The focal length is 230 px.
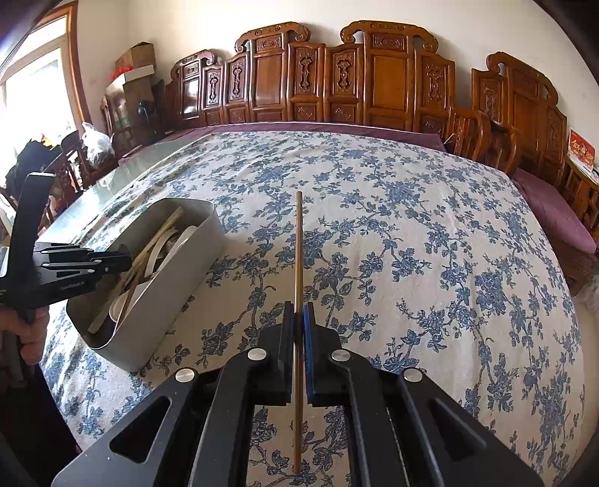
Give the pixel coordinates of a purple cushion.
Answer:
[553,209]

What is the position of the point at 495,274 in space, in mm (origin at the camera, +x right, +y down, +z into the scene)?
(243, 26, 205)

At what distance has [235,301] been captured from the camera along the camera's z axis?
0.715ft

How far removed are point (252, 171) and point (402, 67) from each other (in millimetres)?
1059

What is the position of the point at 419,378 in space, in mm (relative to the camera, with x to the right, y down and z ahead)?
(39, 41, 59)

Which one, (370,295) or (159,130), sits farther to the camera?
(159,130)

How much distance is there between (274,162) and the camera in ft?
1.48

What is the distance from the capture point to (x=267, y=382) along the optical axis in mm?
66

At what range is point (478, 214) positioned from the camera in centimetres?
28.9

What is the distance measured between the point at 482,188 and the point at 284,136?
518 mm

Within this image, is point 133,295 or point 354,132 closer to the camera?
point 133,295

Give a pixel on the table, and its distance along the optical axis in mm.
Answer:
(411, 224), 279 mm

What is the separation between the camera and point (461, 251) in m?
0.24

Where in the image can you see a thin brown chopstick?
[298, 244]

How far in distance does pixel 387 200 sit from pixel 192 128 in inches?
69.37

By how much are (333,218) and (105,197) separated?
64.5cm

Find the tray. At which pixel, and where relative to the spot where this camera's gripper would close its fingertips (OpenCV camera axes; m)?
(168, 299), offset (-0.124, 0.008, 0.062)

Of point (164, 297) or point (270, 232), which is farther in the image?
point (270, 232)

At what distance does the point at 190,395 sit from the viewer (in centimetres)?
5.3

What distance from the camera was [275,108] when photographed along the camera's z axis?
1183 mm

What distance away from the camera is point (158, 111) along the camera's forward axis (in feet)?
4.76
